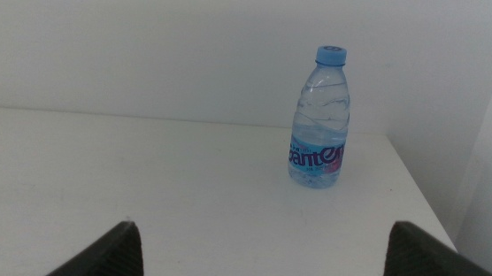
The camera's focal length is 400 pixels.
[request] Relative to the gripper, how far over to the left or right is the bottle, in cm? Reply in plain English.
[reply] Should be 8 centimeters right.
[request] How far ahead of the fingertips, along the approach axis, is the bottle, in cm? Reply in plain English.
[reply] The bottle is 33 centimeters ahead.
